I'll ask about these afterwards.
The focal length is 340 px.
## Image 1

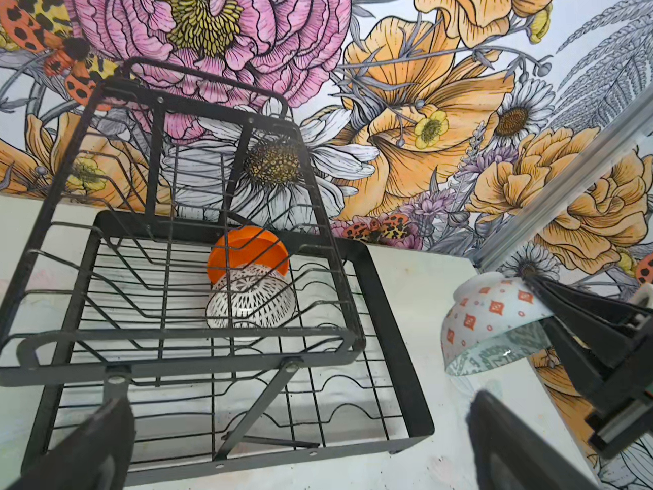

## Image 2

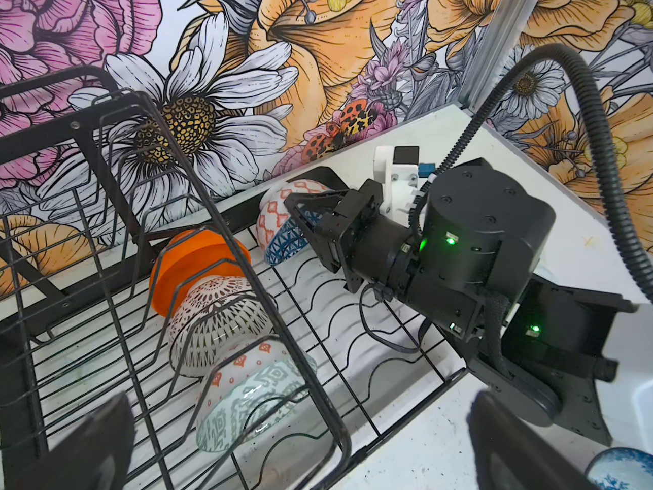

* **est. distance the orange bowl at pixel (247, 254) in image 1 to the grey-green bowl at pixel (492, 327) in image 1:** 29.6 cm
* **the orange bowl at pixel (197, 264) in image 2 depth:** 33.7 cm
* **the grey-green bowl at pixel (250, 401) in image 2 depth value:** 28.3 cm
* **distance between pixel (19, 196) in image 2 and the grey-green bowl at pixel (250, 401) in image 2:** 32.7 cm
